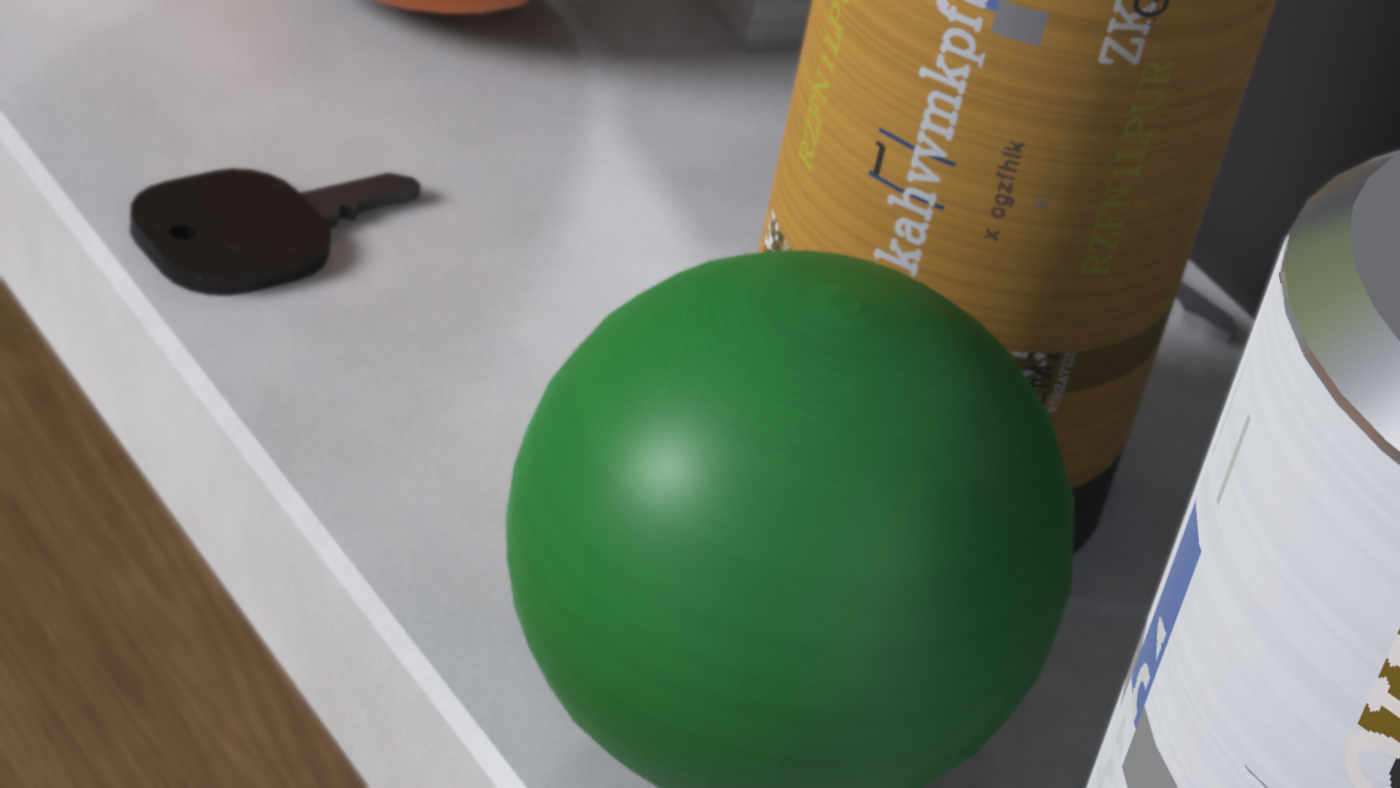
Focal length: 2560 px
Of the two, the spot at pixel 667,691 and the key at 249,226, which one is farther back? The key at 249,226
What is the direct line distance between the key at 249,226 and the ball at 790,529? 5.8 inches
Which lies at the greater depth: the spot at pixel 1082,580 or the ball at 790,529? The spot at pixel 1082,580
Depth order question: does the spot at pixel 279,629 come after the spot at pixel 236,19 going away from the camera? No
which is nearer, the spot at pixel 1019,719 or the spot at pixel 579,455 The spot at pixel 579,455
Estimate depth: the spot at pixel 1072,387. 13.2 inches
